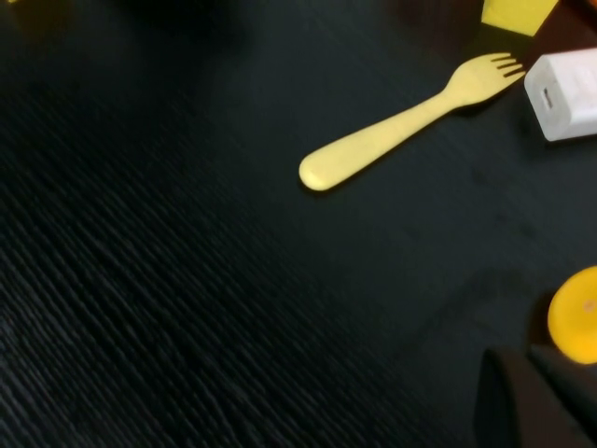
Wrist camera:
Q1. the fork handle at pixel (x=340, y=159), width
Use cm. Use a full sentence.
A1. The width across the fork handle at pixel (x=340, y=159) works out to 1.9 centimeters.

